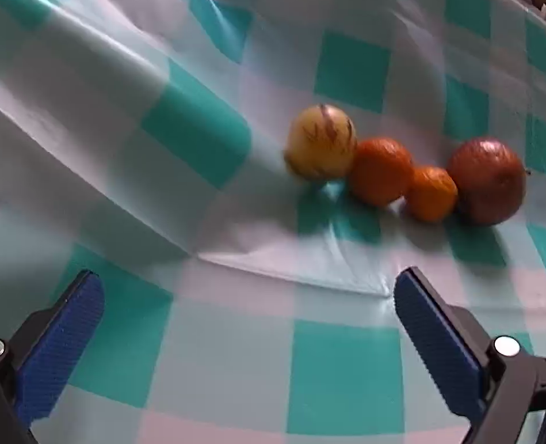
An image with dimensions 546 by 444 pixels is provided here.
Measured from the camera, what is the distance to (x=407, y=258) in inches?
8.25

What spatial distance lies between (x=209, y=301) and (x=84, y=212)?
0.070 meters

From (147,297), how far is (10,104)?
0.320ft

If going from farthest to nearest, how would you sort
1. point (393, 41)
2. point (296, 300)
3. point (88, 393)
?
1. point (393, 41)
2. point (296, 300)
3. point (88, 393)

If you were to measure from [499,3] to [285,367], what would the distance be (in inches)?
14.93

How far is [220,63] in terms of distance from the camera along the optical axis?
206 mm

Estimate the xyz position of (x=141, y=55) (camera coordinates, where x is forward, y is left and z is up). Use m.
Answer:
(0.128, 0.054, 0.068)

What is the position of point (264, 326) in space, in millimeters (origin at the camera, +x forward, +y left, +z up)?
(159, 4, -48)

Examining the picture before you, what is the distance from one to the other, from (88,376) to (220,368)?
0.055m

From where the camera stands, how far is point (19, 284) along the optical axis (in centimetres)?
9.6

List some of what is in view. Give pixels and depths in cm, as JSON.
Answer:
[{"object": "dark red-brown fruit", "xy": [487, 182], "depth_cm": 21.6}, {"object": "yellow streaked fruit", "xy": [319, 150], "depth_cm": 19.9}]

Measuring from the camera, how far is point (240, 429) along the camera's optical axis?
0.412 ft

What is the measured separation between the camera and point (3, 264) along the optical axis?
89 millimetres

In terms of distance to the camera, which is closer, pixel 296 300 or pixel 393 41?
pixel 296 300

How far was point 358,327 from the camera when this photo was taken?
6.69 inches

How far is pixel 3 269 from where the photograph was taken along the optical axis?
8.9 cm

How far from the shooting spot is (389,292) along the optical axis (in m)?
0.189

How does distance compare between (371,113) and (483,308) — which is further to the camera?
(371,113)
